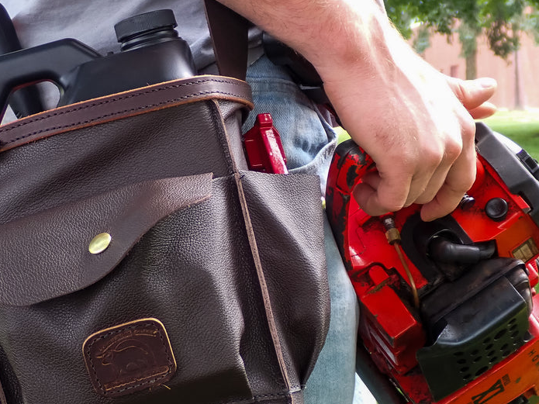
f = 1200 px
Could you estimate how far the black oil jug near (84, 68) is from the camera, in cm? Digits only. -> 95.1
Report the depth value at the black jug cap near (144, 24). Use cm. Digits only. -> 95.8
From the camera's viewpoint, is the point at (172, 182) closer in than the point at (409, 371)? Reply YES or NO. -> YES.
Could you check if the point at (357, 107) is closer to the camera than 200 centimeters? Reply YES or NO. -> YES.
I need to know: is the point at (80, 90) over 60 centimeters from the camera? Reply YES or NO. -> YES.
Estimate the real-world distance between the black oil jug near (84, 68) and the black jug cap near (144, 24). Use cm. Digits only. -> 5.9
